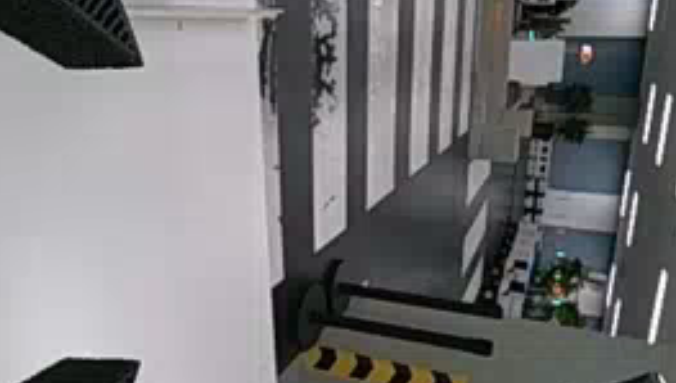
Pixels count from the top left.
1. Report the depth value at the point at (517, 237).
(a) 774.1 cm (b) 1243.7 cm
b
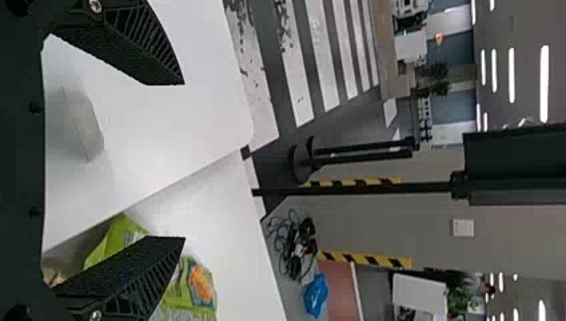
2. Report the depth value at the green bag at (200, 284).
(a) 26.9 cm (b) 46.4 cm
b
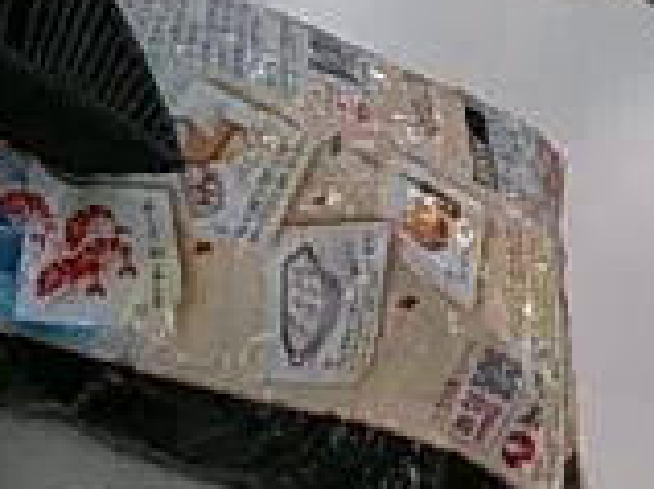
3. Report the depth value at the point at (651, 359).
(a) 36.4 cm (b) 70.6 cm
a
